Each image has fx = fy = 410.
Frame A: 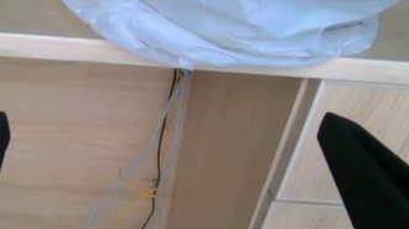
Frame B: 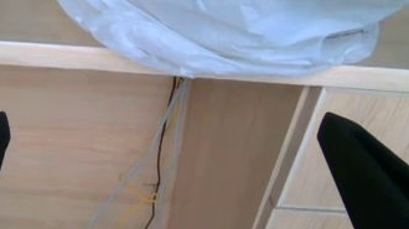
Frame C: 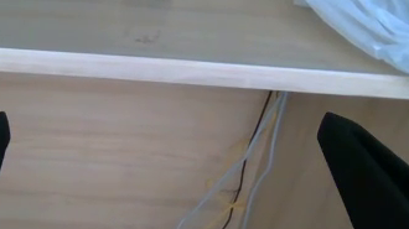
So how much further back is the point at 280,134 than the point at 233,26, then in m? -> 0.512
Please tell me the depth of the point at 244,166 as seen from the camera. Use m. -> 0.928
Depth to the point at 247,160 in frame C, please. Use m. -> 0.917
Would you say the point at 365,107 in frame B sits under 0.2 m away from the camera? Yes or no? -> No.
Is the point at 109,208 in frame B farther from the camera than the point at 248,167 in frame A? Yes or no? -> Yes.
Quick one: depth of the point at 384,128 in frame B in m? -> 0.329
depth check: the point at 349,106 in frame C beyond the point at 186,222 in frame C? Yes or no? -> No.
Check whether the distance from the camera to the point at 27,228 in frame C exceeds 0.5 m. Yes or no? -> Yes.
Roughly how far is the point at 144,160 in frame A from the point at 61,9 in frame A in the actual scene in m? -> 0.629
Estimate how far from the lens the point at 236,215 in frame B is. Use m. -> 0.489
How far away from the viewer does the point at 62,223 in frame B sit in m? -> 1.001
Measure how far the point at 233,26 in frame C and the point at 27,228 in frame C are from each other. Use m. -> 0.902
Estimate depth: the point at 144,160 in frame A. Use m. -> 0.910
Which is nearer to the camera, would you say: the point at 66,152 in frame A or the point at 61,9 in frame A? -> point at 61,9 in frame A
